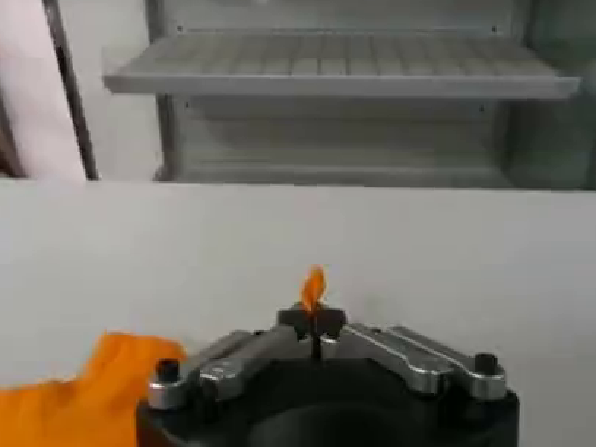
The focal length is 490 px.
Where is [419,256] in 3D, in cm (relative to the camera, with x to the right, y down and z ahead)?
(7.9, 2.1, 31.3)

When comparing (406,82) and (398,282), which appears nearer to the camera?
(398,282)

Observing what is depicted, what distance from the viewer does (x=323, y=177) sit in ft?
4.56

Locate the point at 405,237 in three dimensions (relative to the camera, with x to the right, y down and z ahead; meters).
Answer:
(0.074, 0.009, 0.333)

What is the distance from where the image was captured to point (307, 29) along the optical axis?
1.22 m

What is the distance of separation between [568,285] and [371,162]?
1.10m

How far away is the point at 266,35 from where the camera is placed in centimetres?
120.4

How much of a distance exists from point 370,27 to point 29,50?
1124mm

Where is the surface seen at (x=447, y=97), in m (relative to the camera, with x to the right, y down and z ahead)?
(0.282, -0.238, 0.905)

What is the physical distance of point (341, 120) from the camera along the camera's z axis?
1.30 meters

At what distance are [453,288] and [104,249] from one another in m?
0.23

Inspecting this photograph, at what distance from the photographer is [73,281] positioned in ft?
0.97

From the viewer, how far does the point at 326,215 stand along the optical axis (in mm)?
357

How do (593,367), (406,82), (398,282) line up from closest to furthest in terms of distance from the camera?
(593,367), (398,282), (406,82)

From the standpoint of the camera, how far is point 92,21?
3.036 ft

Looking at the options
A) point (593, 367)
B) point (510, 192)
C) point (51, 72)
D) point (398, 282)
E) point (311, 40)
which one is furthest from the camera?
point (51, 72)

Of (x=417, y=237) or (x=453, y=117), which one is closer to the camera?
(x=417, y=237)

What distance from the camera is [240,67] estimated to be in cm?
97.2

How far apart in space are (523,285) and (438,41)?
989 mm

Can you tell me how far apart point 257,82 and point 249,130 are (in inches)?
16.69

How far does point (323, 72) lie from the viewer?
0.94 metres

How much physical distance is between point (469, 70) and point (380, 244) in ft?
2.41

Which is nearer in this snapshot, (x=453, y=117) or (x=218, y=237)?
(x=218, y=237)
